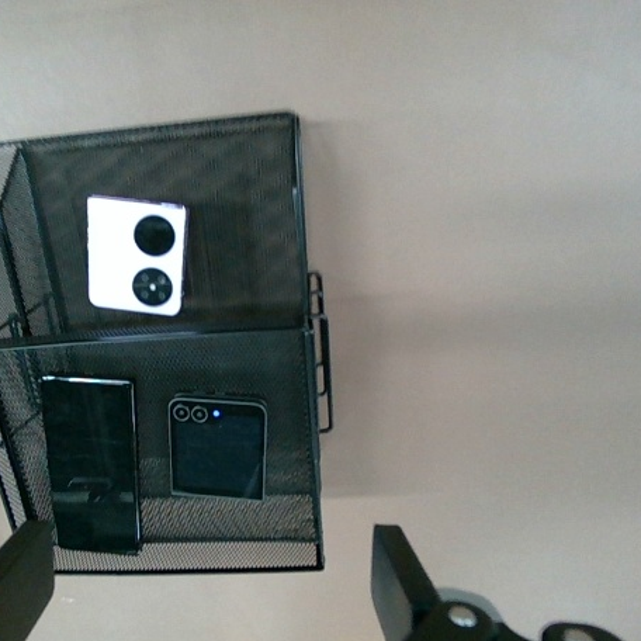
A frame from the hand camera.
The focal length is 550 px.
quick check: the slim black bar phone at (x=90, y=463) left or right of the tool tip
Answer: left
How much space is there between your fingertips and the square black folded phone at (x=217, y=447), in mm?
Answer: 239 millimetres
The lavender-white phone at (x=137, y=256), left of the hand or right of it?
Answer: left
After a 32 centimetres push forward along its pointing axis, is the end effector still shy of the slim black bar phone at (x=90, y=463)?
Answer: no
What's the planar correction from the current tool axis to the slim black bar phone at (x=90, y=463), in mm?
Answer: left by 113 millimetres, down by 65 millimetres
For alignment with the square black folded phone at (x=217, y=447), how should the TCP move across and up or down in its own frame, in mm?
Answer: left by 14 millimetres, down by 47 millimetres
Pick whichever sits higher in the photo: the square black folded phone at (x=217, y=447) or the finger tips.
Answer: the square black folded phone at (x=217, y=447)
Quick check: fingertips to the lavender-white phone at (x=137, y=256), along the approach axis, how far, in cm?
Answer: 26.7 centimetres
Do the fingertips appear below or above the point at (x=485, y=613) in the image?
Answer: above
